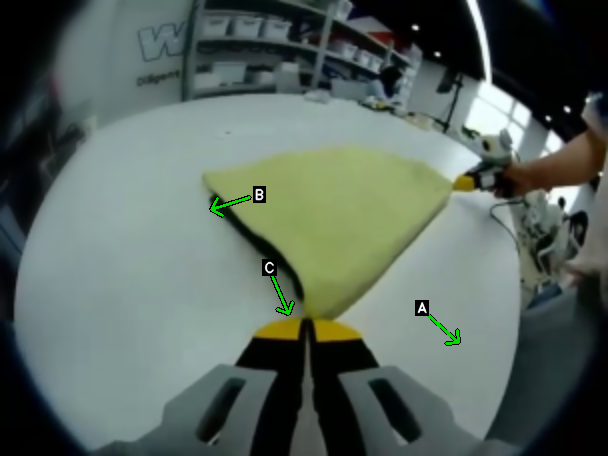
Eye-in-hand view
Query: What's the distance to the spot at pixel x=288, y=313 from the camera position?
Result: about 5.1in
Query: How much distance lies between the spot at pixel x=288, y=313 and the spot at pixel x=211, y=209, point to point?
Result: about 5.1in
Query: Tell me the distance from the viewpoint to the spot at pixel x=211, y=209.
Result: about 7.5in
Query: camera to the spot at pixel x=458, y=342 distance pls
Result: about 4.8in
